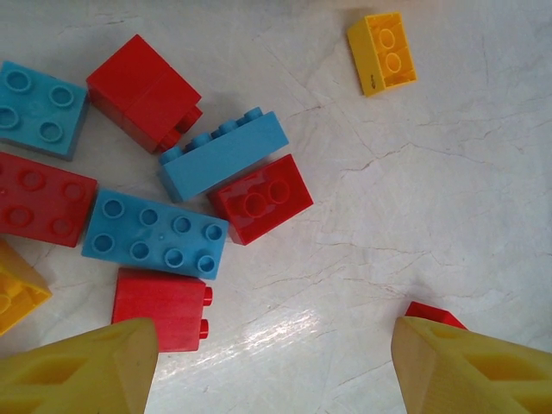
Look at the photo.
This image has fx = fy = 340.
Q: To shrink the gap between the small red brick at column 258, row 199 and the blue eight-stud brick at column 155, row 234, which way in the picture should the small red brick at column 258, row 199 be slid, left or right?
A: left
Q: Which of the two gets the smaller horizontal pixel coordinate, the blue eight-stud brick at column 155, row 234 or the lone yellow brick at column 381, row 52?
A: the blue eight-stud brick
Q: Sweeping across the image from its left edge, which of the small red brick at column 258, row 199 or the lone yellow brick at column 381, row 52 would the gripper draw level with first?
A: the small red brick
